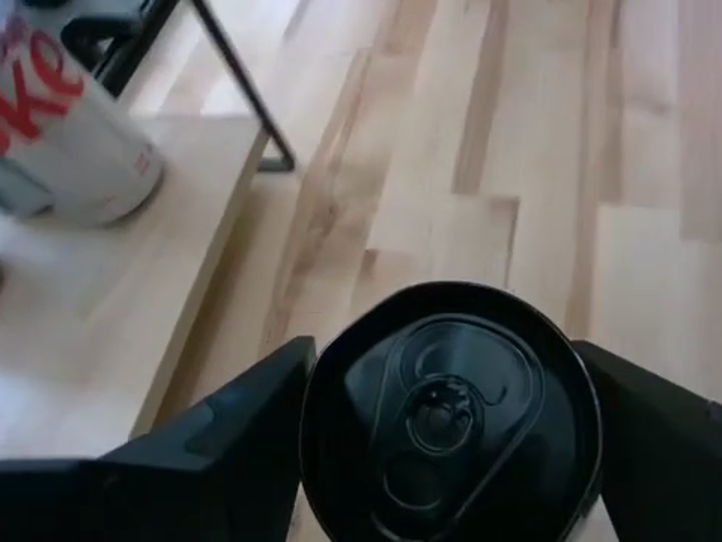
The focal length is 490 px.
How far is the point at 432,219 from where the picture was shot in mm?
298

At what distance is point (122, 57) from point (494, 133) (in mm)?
347

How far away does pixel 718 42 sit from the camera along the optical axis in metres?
0.299

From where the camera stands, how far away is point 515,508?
0.246 feet

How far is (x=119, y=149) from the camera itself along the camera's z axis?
0.277m

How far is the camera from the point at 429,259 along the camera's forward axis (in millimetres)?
285

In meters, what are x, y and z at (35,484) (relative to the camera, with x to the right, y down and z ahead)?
(-0.023, 0.015, 0.036)

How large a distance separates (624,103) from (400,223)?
16.3 cm

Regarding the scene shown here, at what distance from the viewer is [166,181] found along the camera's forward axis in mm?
311

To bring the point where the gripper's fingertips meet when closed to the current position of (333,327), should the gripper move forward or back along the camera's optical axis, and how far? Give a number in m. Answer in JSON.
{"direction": "forward", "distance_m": 0.174}

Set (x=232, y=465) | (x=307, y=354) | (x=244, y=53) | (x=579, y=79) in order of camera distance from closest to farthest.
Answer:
(x=232, y=465) < (x=307, y=354) < (x=579, y=79) < (x=244, y=53)

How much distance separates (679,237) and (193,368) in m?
0.284

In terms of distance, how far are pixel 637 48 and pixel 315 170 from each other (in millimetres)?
234

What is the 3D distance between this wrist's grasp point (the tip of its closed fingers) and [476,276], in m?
0.170

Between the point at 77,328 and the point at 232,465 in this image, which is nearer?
the point at 232,465

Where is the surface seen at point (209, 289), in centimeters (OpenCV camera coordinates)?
(-9.6, 1.2, 31.9)

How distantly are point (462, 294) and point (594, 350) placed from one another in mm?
31

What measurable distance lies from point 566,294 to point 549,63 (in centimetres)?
17.7

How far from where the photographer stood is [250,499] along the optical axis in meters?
0.069

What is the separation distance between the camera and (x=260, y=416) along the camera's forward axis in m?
0.072

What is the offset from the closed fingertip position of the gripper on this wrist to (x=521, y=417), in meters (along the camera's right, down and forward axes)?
(0.009, 0.005, -0.028)

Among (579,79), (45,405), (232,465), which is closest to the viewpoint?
(232,465)

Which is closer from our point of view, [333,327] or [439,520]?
[439,520]

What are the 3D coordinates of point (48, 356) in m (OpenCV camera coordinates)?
(-0.166, 0.046, 0.271)

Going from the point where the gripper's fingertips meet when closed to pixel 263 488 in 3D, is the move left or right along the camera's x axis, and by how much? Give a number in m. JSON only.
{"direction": "left", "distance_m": 0.033}

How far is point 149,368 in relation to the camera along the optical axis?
0.250m

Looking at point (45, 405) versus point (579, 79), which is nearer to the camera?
point (45, 405)
